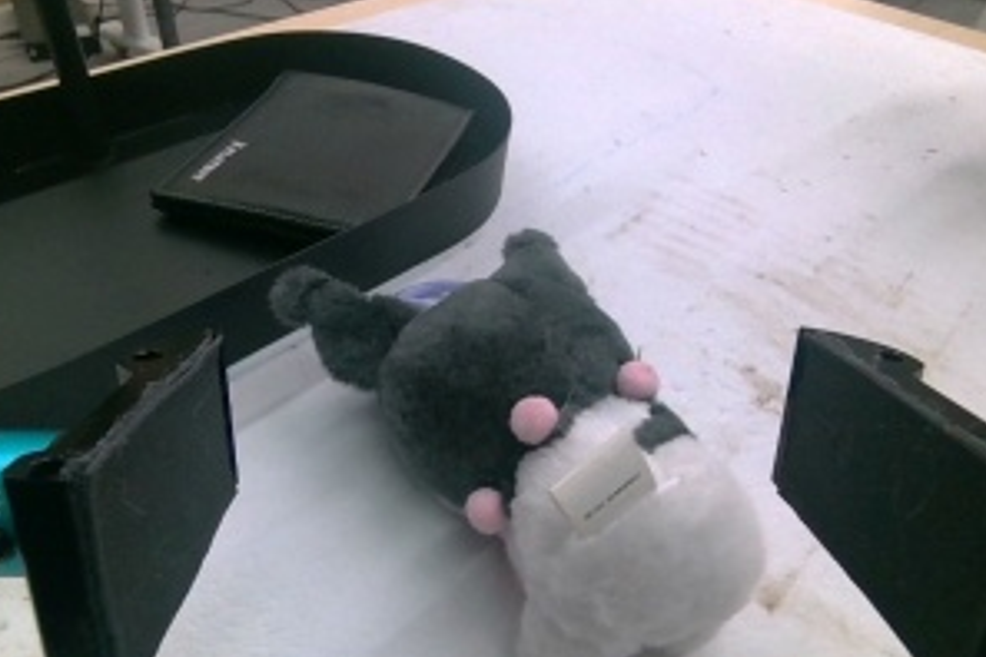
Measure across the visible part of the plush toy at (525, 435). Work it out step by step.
True size ~ 5.6 cm
Edge pixels: (443, 493), (636, 358)
Apparent size = sqrt((636 - 443)**2 + (493 - 358)**2) = 236 px
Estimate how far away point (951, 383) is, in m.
0.240
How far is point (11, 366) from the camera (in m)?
0.220
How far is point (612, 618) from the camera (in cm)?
13.7
